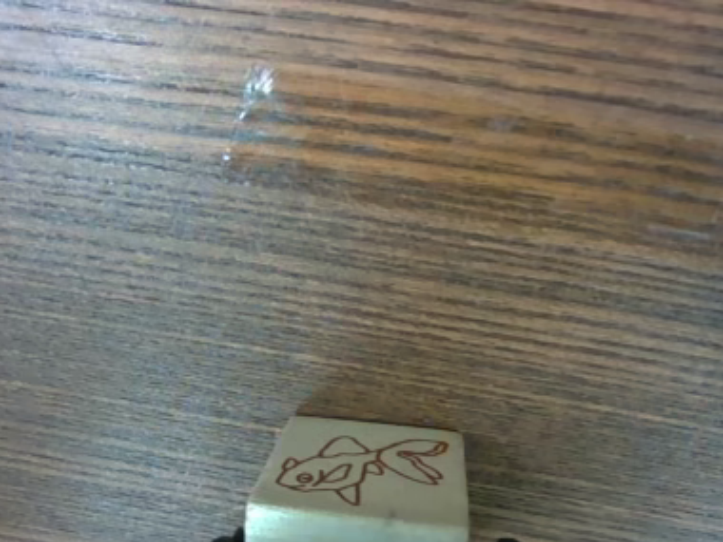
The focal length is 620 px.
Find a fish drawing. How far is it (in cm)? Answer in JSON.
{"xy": [332, 472], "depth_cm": 9.2}
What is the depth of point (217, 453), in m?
0.12
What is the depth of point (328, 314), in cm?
10.4
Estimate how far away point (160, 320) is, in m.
0.11
